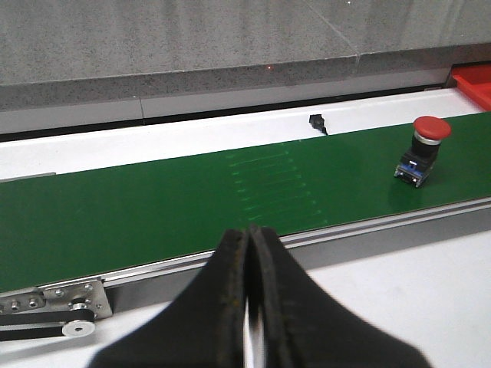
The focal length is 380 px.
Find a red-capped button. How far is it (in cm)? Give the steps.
Position in the image: (430, 126)
Edges: (414, 126), (450, 129)
Apparent size = sqrt((450 - 414)^2 + (129 - 126)^2) = 36 px
Actual size: about 3.6 cm
Depth = focal length * actual size / apparent size = 380 * 3.6 / 36 = 38.0 cm
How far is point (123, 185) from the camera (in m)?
0.432
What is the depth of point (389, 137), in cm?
50.6
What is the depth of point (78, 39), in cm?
66.0
